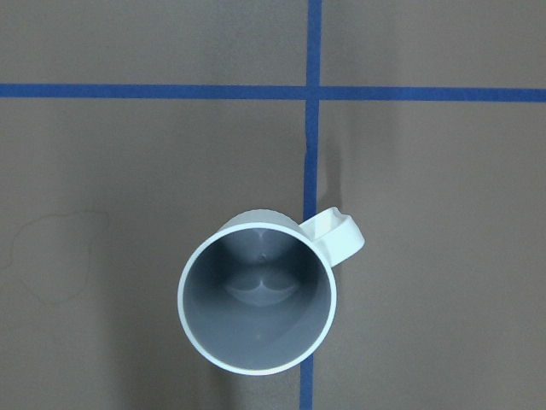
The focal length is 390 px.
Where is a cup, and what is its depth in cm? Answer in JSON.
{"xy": [257, 286], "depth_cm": 30.3}
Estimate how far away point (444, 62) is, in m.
0.291
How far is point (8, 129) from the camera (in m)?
0.295
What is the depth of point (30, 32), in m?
0.288
